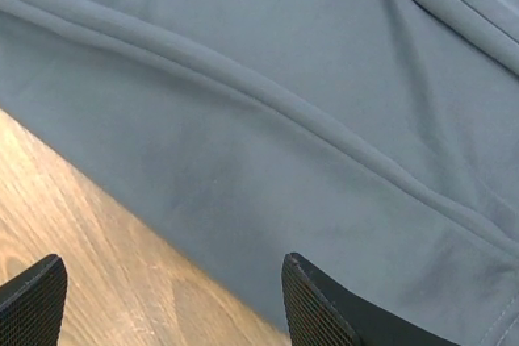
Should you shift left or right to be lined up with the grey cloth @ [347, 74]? I'm going with right.
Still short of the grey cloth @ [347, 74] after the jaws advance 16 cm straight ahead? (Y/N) N.
